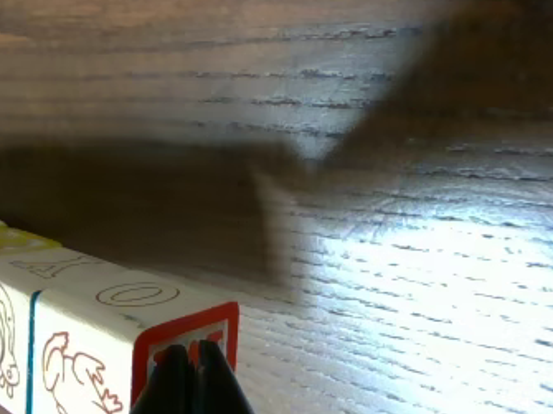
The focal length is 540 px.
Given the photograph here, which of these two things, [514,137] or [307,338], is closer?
[514,137]

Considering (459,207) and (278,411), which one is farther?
(278,411)

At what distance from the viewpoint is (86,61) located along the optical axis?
0.116 metres

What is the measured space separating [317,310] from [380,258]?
0.022m

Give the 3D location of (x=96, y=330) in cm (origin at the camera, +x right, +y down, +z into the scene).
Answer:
(-3.4, 2.3, 9.7)

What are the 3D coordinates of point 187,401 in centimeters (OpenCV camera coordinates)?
(-1.3, 2.7, 7.5)

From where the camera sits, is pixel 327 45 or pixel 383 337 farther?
pixel 383 337

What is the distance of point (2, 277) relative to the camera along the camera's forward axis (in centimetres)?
11.5

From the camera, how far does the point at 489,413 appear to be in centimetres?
11.7

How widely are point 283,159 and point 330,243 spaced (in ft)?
0.066

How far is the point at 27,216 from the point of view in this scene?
6.13 inches

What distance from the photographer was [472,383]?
115 millimetres

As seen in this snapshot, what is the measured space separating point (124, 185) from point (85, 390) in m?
0.051

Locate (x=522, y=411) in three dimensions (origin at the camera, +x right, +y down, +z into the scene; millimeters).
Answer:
(46, 39, 113)

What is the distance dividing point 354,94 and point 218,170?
0.113ft

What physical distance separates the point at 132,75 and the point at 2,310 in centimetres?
6.1

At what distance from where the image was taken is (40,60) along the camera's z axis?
4.79 inches

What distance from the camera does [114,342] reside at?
3.69 inches

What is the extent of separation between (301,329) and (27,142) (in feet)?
0.288

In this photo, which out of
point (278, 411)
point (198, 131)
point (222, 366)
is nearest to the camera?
point (222, 366)

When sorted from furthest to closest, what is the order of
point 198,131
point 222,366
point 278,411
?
1. point 278,411
2. point 198,131
3. point 222,366

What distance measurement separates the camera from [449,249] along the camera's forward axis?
103 millimetres

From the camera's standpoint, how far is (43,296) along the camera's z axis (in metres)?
0.108
